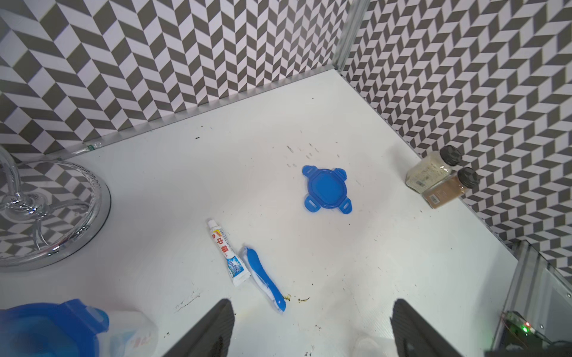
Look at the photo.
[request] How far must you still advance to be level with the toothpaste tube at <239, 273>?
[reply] 16 cm.
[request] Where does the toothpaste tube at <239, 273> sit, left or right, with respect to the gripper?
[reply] Left.
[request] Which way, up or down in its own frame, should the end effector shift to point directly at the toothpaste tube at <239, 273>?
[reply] Down.
